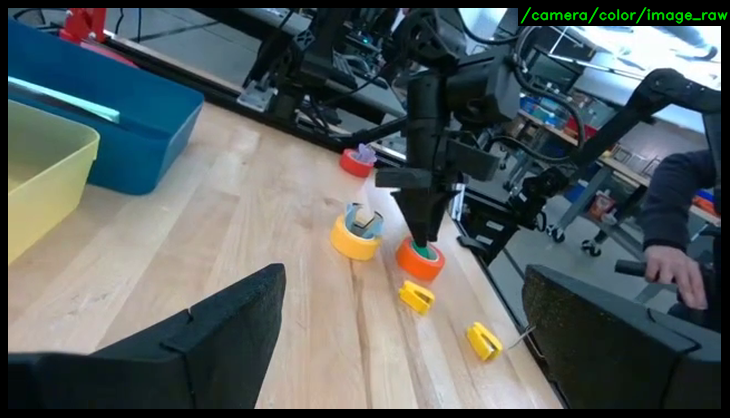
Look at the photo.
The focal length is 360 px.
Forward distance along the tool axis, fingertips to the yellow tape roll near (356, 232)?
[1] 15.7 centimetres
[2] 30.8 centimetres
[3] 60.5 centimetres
[2] 30.8 centimetres
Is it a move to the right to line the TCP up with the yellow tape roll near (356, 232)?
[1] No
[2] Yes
[1] No
